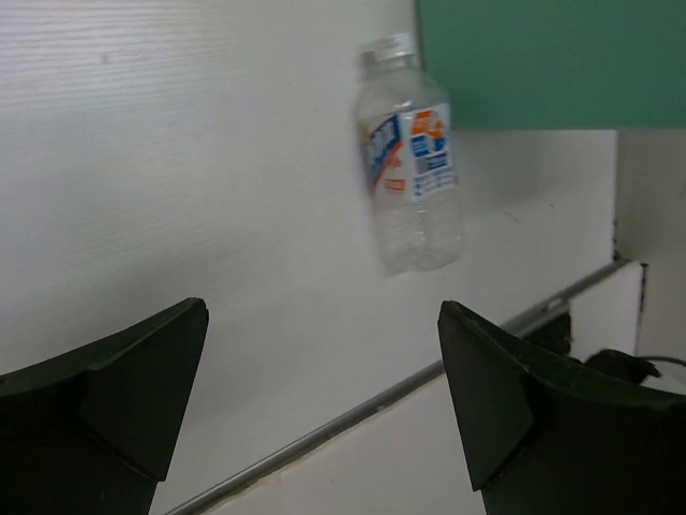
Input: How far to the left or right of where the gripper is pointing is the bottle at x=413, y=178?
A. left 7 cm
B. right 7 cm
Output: B
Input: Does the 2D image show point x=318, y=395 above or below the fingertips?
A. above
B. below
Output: B
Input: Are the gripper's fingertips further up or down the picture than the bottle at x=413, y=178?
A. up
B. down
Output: B
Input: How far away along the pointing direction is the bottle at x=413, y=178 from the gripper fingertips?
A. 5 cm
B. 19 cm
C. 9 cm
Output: B
